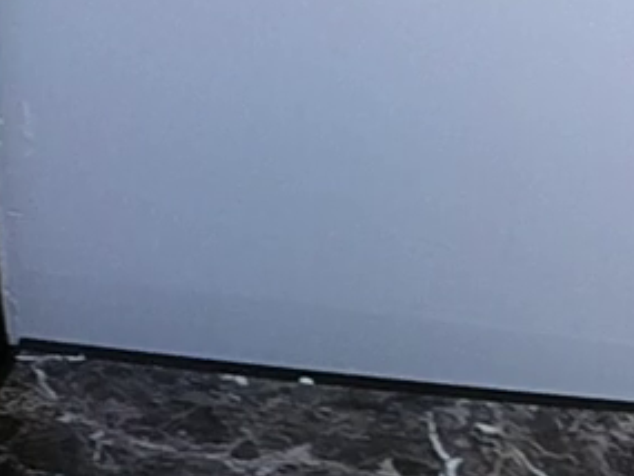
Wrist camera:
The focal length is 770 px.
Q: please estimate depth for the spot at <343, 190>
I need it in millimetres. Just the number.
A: 460
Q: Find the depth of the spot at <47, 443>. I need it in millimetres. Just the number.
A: 424
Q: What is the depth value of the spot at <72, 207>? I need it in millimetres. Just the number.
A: 471
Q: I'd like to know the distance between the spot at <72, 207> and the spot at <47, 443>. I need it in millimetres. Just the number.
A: 146
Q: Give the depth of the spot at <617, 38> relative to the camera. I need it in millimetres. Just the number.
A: 405
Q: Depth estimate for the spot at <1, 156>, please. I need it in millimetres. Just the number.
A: 456
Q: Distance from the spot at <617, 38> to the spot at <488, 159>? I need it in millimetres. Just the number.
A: 105
